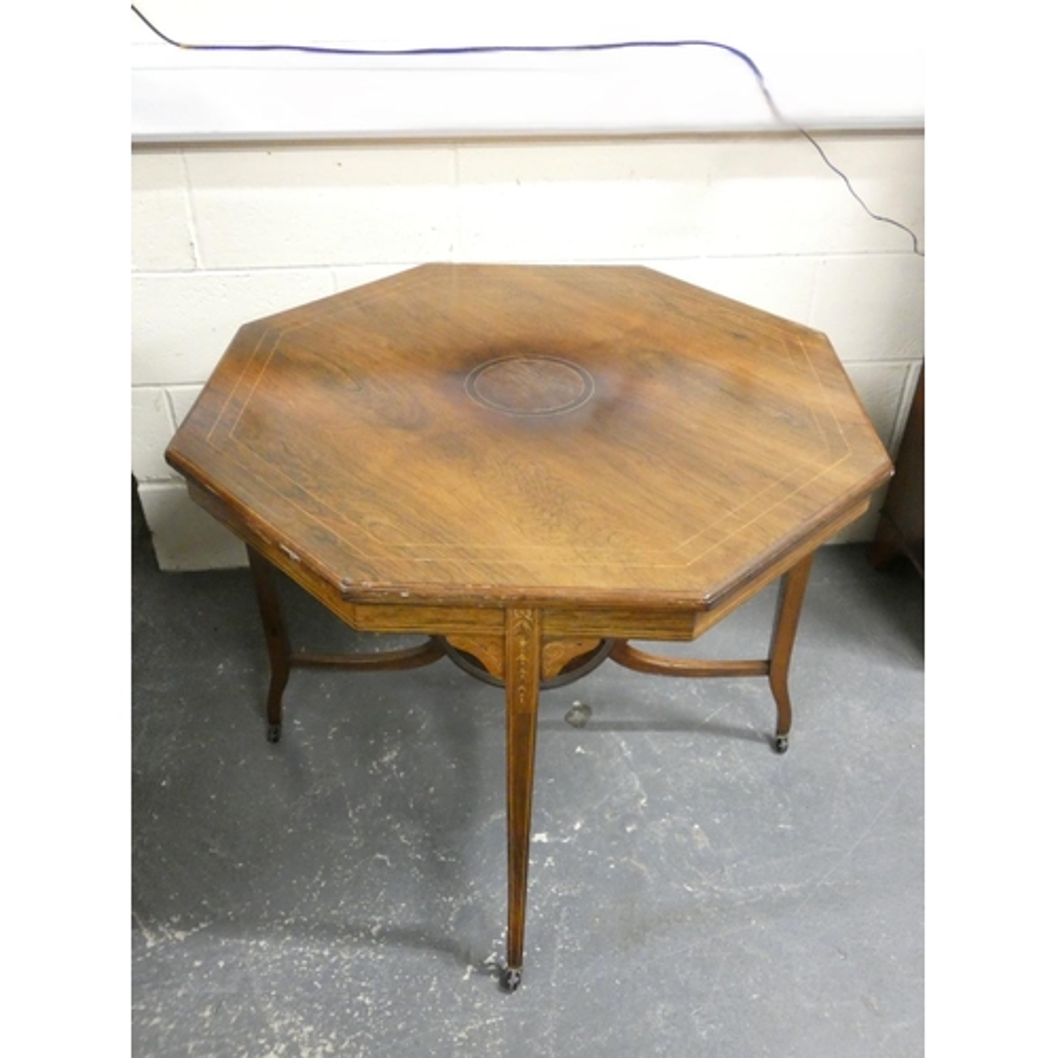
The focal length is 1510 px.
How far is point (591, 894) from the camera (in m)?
2.409
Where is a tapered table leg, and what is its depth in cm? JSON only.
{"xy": [519, 771], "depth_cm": 207.0}
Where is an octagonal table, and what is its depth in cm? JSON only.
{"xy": [530, 475], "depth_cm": 202.0}
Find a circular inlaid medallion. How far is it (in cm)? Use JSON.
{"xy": [530, 386], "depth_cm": 221.1}
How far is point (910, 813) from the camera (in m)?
2.545
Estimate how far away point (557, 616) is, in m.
1.894
